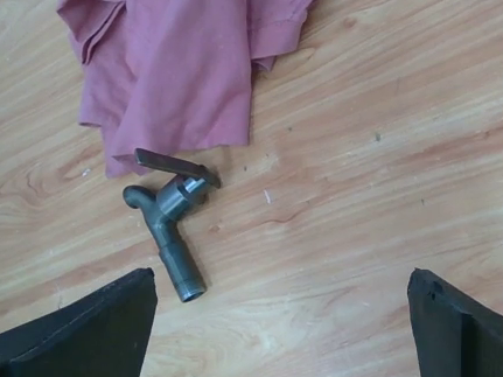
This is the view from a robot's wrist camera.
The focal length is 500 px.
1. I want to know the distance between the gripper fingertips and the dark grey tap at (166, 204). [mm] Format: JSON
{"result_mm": 246}
